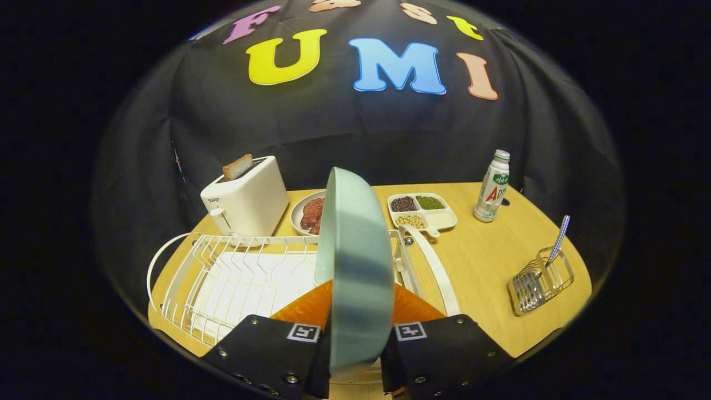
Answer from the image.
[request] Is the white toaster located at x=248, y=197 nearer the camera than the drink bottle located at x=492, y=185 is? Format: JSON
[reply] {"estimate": true}
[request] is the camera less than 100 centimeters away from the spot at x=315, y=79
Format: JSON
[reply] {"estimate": true}
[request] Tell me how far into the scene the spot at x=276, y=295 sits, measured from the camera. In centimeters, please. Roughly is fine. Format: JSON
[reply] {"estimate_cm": 24}
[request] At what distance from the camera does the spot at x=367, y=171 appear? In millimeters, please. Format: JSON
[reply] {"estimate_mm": 665}
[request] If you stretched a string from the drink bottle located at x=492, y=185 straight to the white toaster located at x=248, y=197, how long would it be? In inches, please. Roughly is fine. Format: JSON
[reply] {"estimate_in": 20}
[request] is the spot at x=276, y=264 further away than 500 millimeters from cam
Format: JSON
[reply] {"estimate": false}
